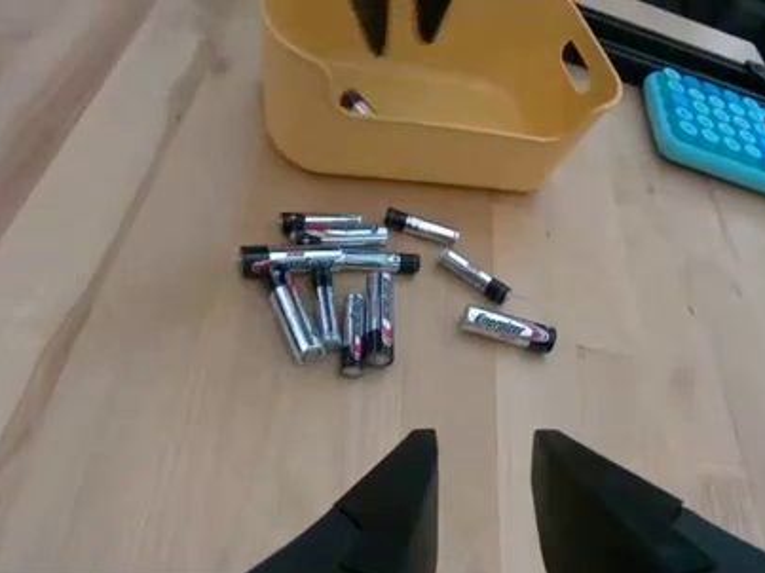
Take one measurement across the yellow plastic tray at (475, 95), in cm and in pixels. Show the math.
True span ~ 20.3 cm
Opposite edges: (264, 95), (619, 95)
Span in the image = 619 - 264 = 355 px
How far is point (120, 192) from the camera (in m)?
0.306
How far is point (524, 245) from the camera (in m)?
0.374
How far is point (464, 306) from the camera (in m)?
0.330
